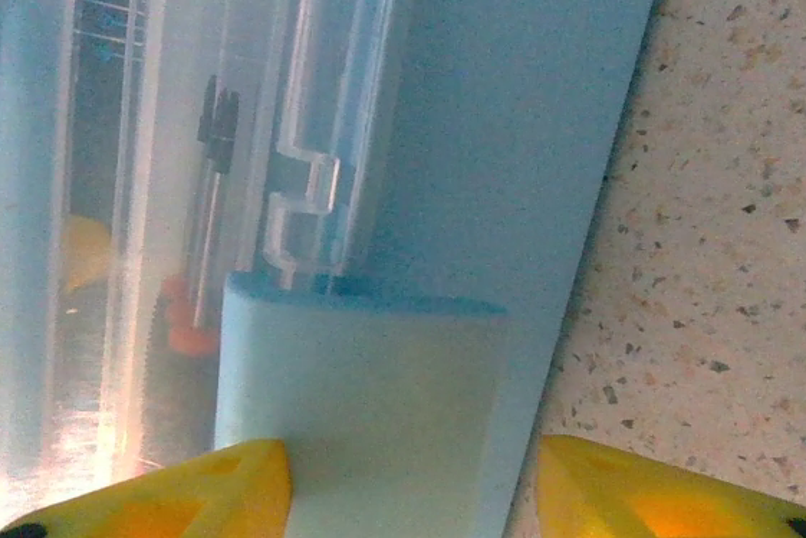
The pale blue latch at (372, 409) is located 1 cm from the end effector's fingertips.
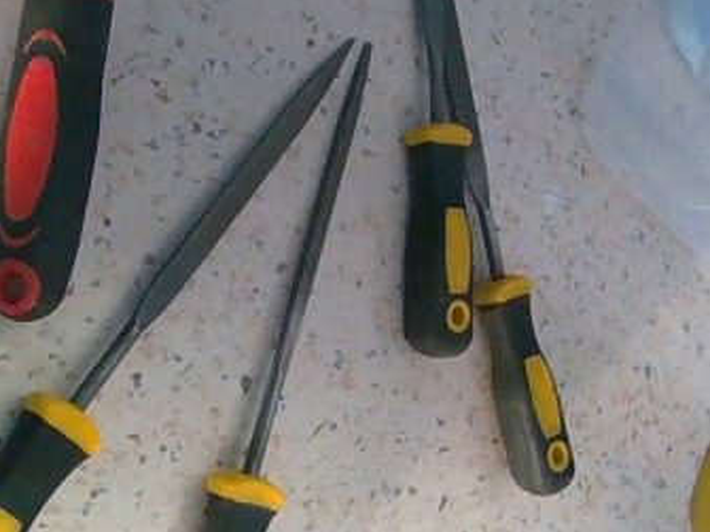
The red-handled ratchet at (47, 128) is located 9 cm from the end effector's fingertips.
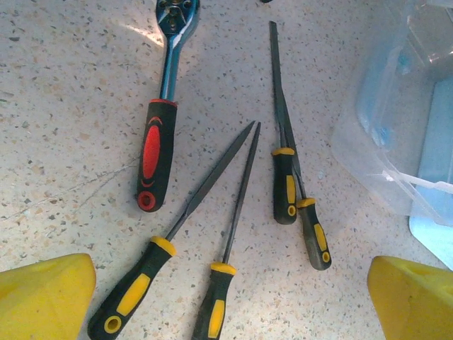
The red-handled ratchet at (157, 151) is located 9 cm from the end effector's fingertips.
